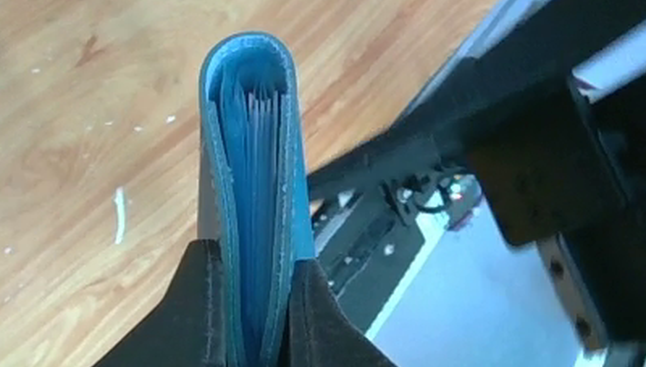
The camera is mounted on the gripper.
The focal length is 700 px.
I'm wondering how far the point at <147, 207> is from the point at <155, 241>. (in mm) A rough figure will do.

23

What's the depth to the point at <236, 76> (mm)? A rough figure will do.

134

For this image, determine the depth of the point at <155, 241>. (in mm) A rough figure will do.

440

